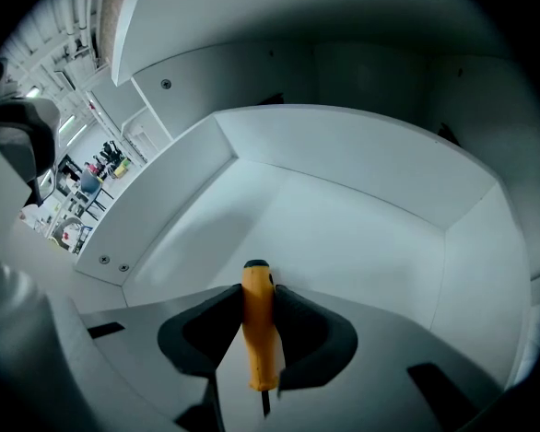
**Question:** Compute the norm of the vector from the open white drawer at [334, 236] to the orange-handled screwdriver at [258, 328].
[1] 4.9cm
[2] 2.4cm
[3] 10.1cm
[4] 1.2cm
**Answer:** 3

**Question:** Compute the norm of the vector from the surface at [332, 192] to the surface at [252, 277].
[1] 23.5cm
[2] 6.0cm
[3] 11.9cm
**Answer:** 3

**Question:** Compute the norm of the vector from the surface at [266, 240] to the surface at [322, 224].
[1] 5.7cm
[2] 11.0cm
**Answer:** 1

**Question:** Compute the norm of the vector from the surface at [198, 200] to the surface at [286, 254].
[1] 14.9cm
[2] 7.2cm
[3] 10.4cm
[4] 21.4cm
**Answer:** 1

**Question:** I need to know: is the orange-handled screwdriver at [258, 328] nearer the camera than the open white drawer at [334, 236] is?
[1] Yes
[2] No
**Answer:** 1

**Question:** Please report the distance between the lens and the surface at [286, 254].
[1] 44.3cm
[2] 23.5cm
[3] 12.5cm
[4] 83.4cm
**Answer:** 3

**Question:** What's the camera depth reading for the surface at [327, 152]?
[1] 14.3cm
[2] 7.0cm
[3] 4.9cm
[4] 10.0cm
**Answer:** 1

